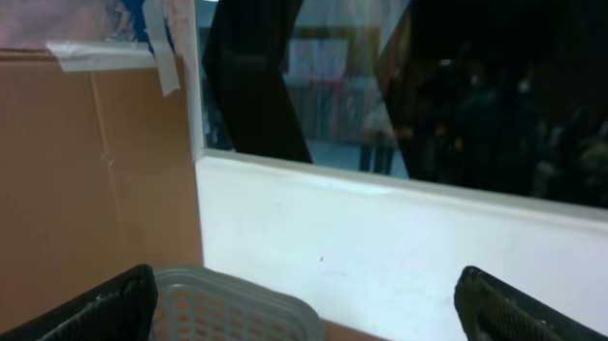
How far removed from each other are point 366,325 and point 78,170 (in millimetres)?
671

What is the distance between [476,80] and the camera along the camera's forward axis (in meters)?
0.53

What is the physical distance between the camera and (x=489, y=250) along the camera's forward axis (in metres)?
0.58

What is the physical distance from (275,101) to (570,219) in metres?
0.58

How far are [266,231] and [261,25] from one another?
45.9 centimetres

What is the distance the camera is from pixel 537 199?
1.799 ft

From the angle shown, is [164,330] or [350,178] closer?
[164,330]

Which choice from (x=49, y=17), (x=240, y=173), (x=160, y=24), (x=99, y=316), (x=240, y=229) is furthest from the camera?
(x=240, y=229)

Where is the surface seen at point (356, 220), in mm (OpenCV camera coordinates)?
(110, 105, 661)

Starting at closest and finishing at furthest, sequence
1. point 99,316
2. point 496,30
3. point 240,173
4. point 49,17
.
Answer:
point 99,316 < point 49,17 < point 496,30 < point 240,173

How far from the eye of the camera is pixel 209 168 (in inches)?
30.25

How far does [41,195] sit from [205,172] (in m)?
0.35

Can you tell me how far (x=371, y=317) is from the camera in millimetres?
721

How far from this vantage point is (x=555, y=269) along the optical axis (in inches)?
21.52

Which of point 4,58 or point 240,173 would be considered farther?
point 240,173

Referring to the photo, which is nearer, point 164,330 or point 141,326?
point 141,326

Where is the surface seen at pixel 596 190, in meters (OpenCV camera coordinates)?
(0.481, 0.033, 0.511)

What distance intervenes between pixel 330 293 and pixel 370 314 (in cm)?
10.3

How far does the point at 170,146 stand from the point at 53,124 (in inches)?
9.26

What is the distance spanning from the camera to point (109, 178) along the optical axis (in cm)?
56.9

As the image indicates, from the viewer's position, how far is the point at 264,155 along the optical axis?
737 millimetres

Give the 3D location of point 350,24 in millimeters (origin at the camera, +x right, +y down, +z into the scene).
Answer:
(86, -270, 581)

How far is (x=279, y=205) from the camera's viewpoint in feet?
2.37
